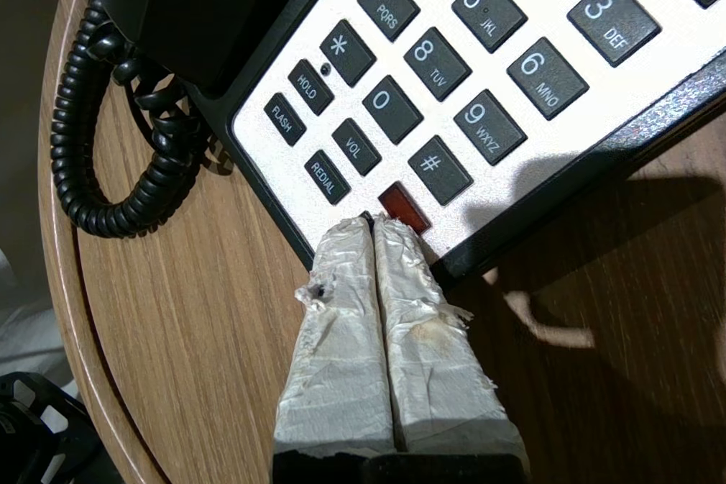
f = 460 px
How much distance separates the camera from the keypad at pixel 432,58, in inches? Somewhere near 4.4 in.
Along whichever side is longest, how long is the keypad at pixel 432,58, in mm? 15 mm.
